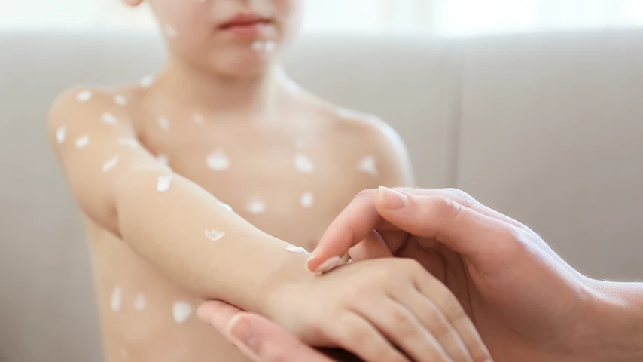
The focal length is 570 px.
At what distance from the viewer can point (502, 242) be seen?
14.0 inches

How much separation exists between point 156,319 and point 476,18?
26.5 inches

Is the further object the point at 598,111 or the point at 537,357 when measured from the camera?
the point at 598,111

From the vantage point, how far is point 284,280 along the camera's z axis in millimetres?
374

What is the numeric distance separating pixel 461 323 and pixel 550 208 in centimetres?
53

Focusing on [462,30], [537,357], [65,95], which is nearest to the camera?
[537,357]

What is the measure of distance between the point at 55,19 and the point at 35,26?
0.06m

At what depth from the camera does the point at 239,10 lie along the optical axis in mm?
520

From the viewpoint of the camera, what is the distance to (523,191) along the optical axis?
2.64ft

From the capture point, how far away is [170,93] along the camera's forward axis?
0.60m

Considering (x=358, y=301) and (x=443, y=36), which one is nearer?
(x=358, y=301)

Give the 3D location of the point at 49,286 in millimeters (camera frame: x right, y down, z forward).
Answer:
(-376, 145, 785)

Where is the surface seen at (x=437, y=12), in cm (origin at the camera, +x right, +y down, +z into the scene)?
(19, -27, 93)

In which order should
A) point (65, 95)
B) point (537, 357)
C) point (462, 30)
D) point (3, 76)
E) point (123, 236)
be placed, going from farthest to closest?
point (462, 30), point (3, 76), point (65, 95), point (123, 236), point (537, 357)

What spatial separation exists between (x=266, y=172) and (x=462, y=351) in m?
0.32

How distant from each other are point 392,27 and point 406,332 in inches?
28.3

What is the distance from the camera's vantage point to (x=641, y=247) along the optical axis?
77 cm

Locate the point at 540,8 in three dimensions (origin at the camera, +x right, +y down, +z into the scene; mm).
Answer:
(333, -262, 866)

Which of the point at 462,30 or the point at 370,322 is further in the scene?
the point at 462,30

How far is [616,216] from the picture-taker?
77 centimetres

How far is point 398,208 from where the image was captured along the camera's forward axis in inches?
13.5

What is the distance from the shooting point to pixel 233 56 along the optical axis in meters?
0.54

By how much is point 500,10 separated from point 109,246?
67cm
